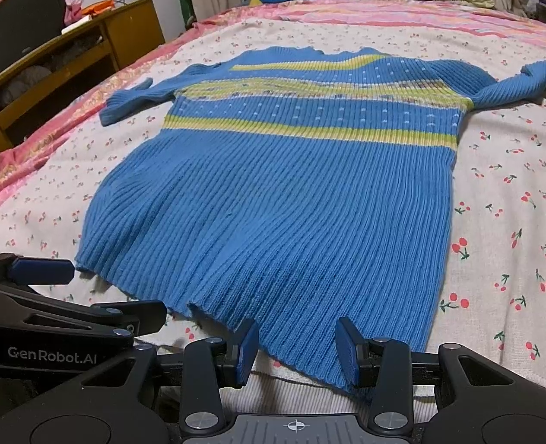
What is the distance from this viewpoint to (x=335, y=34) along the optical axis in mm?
613

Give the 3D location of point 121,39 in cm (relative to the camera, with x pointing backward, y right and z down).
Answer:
(-127.0, -74.9, -89.6)

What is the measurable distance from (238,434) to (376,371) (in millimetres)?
52

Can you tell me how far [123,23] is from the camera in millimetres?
1245

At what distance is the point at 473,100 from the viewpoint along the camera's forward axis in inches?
11.00

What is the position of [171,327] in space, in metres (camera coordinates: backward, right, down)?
(-0.201, -0.069, 0.069)

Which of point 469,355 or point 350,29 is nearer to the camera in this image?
point 469,355

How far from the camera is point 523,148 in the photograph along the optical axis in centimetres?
24.5

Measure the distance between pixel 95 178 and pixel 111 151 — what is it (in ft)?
0.206

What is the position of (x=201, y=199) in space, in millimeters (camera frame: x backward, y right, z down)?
(-277, -62, -20)

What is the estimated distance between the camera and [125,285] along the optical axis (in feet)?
0.772

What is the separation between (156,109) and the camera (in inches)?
17.17

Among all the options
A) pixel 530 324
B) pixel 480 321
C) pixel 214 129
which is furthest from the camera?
pixel 214 129

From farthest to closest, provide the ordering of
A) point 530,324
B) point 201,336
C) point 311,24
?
point 311,24
point 201,336
point 530,324

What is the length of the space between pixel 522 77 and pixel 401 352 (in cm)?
43.2

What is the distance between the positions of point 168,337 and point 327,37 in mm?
644

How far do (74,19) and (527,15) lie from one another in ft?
8.633

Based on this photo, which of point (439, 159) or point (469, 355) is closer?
point (469, 355)

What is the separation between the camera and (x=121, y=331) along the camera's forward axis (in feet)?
0.356

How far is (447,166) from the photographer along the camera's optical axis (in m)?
0.237

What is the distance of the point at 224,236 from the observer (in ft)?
0.785

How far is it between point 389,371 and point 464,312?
0.124 meters
